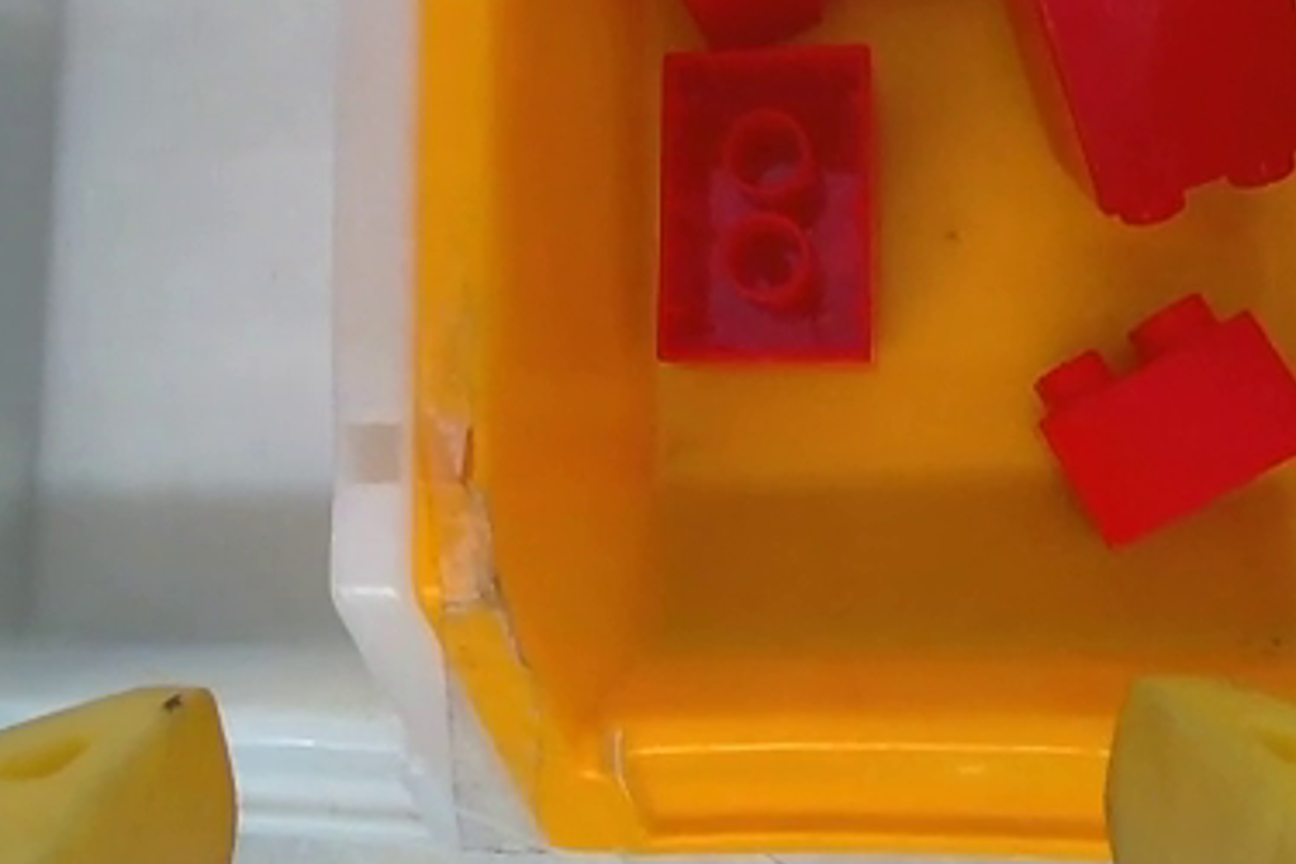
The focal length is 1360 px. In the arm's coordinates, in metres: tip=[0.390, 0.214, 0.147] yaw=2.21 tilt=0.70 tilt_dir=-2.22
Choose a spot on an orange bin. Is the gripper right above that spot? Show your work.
Orange bin: pixel (489, 101)
Spot straight below the gripper: (822, 641)
Gap right in the image ≈ -0.032 m
Gap up in the image ≈ 0.065 m
Image right, in the arm's axes = (cos(yaw), sin(yaw)) = (cos(2.21), sin(2.21)) = (-0.597, 0.803)
Image up, in the arm's axes = (-sin(yaw), cos(yaw)) = (-0.803, -0.597)
Move = gap right × image right + gap up × image up = -0.032 × (-0.597, 0.803) + 0.065 × (-0.803, -0.597) = (-0.033, -0.065) m
Target = tip + move = (0.390, 0.214) + (-0.033, -0.065) = (0.357, 0.149) m
Distance to move = √((-0.033)² + (-0.065)²) = 0.073 m
Lined up (within 0.02 m)? 0.073 ≥ 0.02, so no
